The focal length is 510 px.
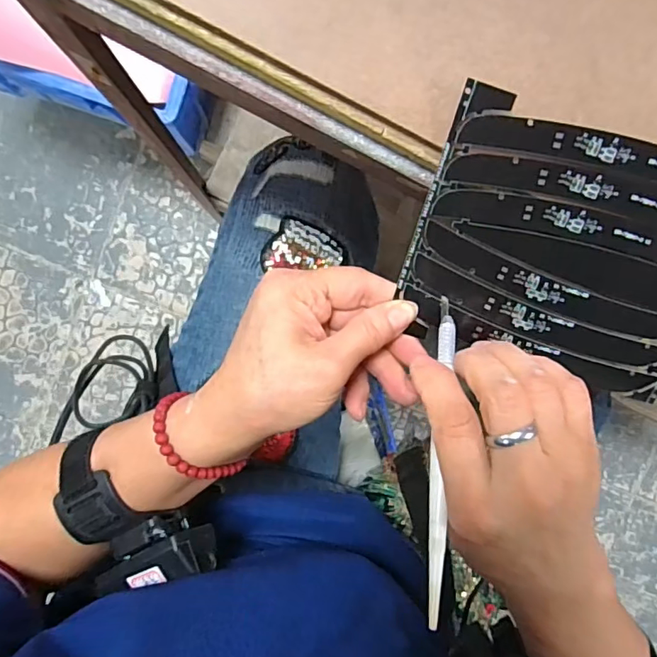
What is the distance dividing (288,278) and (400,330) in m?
0.062

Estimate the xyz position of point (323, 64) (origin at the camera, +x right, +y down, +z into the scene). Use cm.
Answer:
(-0.2, -11.7, 23.9)

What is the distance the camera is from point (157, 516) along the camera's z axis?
0.293 metres

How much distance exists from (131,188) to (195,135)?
24.2 cm

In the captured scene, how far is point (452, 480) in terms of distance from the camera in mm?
210

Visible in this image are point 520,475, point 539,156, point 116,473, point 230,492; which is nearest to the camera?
point 520,475

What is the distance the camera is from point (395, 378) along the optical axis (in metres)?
0.267

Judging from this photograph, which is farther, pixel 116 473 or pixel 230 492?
pixel 230 492

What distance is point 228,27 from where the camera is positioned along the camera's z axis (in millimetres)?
235

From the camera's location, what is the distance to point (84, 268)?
1.002 m

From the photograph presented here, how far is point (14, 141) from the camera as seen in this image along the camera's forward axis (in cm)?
98.5

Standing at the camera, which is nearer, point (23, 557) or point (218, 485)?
point (23, 557)

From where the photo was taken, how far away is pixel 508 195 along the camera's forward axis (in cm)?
24.5

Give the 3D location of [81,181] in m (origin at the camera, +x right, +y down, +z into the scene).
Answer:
(-0.453, -0.268, 0.995)

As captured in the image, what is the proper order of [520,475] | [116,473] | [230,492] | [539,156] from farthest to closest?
[230,492] → [116,473] → [539,156] → [520,475]

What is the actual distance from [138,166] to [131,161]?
1.5 cm

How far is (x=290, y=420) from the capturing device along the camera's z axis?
0.797 ft

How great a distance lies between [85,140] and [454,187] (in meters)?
0.939

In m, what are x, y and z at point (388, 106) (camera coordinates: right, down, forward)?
(0.028, -0.101, 0.241)

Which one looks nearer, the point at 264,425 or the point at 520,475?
the point at 520,475

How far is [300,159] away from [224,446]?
11.67 inches

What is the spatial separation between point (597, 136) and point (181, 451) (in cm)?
24.7

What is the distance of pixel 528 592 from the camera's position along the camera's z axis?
0.758 feet
